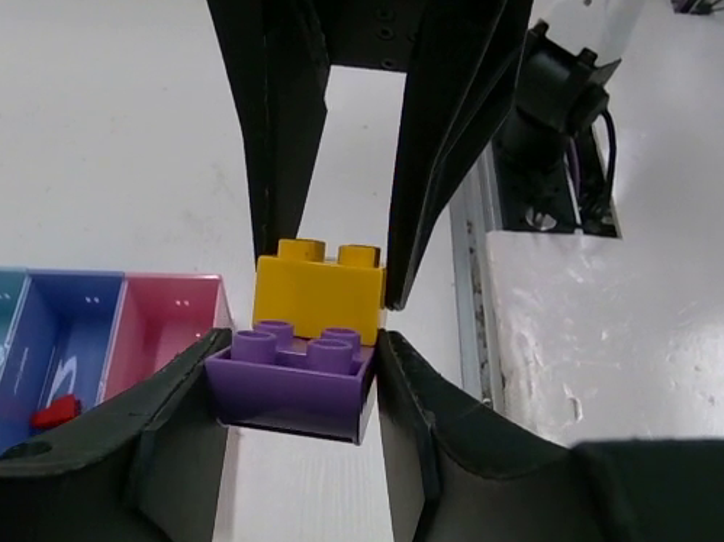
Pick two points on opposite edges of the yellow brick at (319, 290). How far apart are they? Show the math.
True size ~ 3.2 cm
Endpoints: (255, 283), (382, 297)
Size in pixels = sqrt((382 - 255)**2 + (297 - 283)**2) = 128 px
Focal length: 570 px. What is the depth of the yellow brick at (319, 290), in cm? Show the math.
Depth = focal length * true size / size in pixels = 570 * 3.2 / 128 = 14.2 cm
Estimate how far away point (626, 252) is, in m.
0.537
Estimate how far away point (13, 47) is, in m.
0.657
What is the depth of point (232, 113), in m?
0.614
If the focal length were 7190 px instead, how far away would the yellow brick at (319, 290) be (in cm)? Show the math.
Depth = focal length * true size / size in pixels = 7190 * 3.2 / 128 = 179.8 cm
